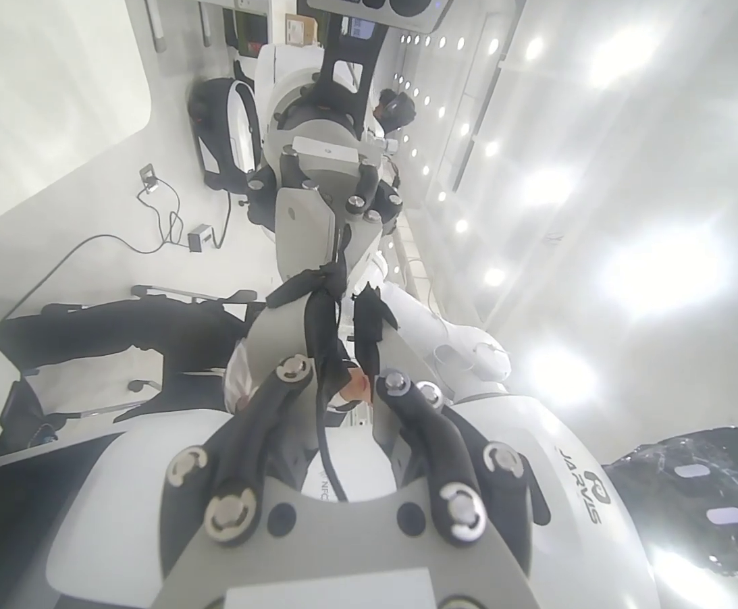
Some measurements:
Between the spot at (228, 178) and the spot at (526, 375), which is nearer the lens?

spot at (228, 178)

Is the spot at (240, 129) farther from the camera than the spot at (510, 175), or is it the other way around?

spot at (510, 175)

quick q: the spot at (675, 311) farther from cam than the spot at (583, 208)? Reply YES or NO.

NO

